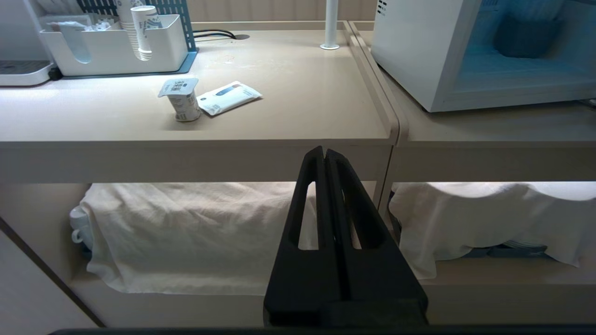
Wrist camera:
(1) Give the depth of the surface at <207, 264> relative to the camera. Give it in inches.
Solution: Maybe 33.8 in.
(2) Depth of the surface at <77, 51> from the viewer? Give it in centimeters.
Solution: That's 69.7 cm.
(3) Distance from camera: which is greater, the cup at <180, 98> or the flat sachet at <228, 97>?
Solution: It's the flat sachet.
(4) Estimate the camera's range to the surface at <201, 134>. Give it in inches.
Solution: Close to 20.6 in.
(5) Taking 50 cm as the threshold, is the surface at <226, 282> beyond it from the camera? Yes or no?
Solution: yes
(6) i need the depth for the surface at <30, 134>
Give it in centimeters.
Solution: Approximately 53.3 cm.
